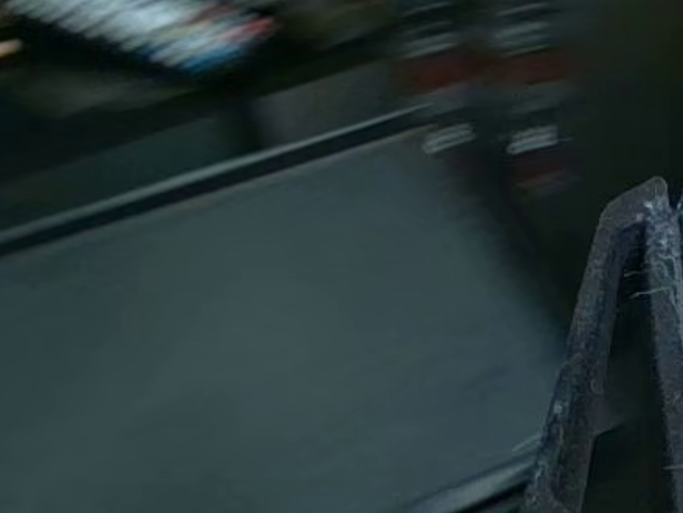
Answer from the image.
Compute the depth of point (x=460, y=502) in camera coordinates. 43.4cm
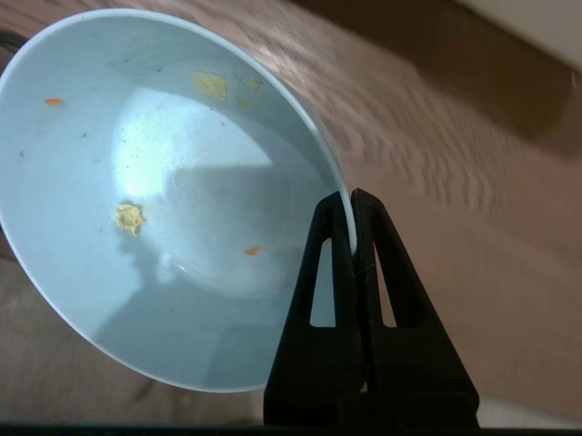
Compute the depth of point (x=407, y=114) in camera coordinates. 54.1cm
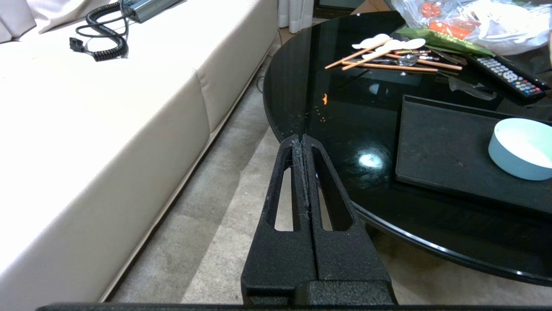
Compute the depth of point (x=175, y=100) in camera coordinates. 76.6cm
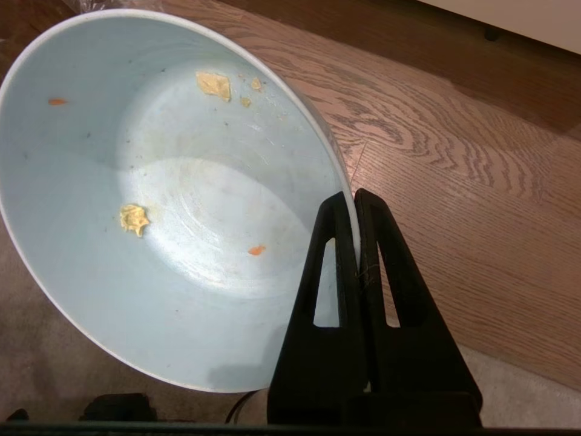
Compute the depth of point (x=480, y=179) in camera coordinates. 65.2cm
